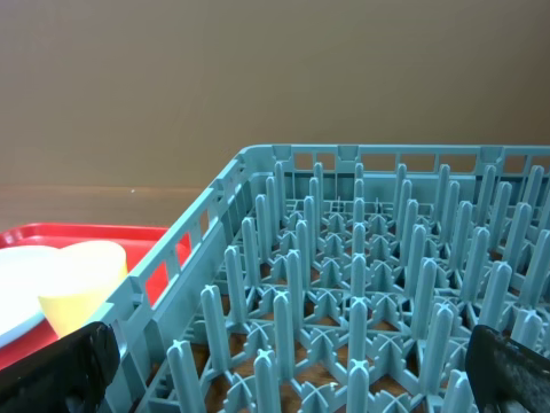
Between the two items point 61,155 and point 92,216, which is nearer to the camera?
point 92,216

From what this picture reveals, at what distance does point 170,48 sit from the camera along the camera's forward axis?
0.589 meters

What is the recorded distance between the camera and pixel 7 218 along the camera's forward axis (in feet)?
2.032

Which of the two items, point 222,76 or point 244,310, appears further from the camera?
point 222,76

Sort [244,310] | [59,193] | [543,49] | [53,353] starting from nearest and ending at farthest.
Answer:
[53,353] → [244,310] → [543,49] → [59,193]

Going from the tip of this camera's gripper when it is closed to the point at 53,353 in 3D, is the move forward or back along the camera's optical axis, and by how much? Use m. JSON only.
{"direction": "back", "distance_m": 0.020}

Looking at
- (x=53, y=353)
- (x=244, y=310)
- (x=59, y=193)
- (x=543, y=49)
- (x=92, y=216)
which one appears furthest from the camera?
(x=59, y=193)

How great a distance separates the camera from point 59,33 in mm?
616

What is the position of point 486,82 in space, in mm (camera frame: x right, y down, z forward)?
(304, -179, 519)

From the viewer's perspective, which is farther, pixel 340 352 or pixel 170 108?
pixel 170 108

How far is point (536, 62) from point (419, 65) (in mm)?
157

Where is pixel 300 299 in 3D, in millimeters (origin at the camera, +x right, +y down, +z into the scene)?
(23, 83, 331)

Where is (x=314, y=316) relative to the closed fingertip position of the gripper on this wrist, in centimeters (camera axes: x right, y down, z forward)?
(3.3, 6.5, 24.3)

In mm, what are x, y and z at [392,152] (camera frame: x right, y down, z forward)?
(162, -75, 505)

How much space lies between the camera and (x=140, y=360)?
0.897ft

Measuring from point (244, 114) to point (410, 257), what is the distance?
35.8 centimetres

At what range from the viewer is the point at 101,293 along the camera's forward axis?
0.289m

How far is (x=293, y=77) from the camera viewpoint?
0.569 m

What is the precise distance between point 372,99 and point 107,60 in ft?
1.431

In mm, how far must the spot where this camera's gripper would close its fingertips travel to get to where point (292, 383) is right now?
207

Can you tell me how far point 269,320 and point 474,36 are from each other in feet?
1.534

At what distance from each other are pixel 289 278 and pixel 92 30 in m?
0.542

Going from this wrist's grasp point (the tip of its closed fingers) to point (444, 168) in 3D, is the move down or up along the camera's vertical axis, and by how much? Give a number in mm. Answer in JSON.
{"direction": "up", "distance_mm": 85}

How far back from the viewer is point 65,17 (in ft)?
1.980

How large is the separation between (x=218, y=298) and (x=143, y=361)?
0.073m

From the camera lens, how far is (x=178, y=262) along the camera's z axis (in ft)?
1.081

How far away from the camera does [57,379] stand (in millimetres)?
74
